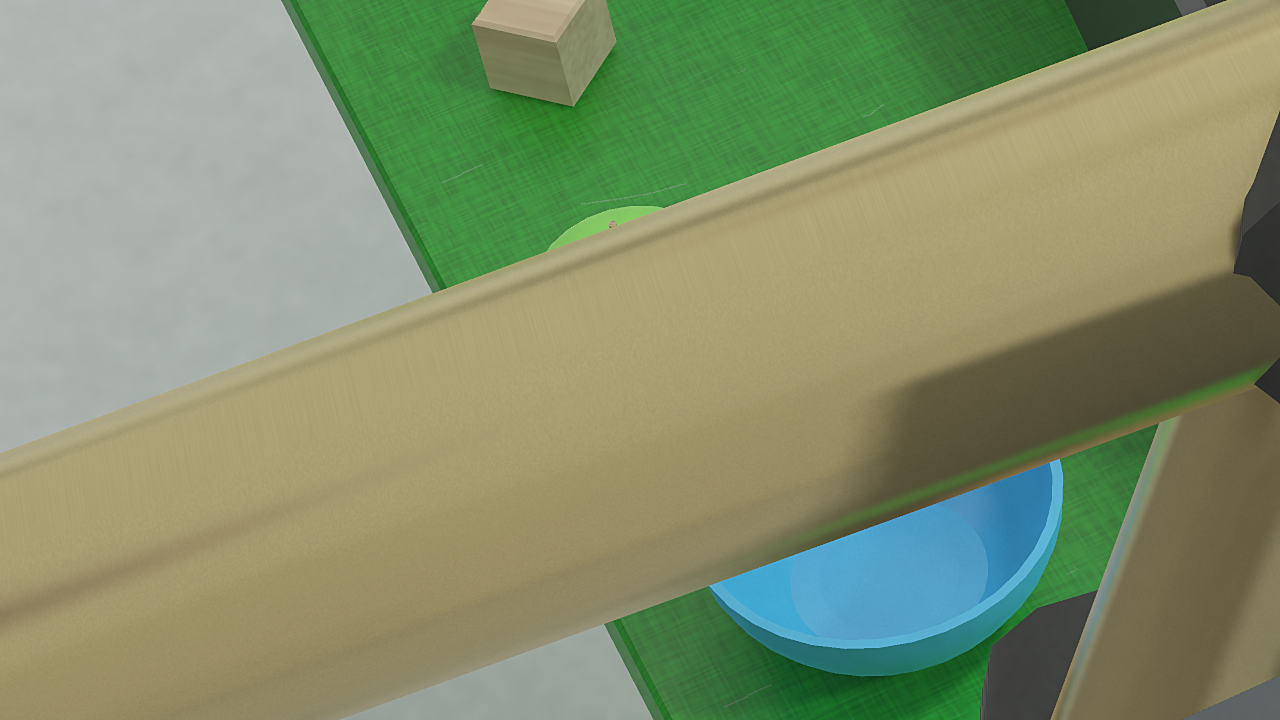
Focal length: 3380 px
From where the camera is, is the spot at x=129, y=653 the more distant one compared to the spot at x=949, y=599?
No.
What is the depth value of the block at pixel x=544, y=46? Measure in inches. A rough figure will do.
45
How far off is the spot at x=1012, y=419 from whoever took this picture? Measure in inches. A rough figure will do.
20
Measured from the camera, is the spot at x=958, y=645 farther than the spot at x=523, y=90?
No.
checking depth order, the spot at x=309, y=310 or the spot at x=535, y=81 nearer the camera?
spot at x=535, y=81
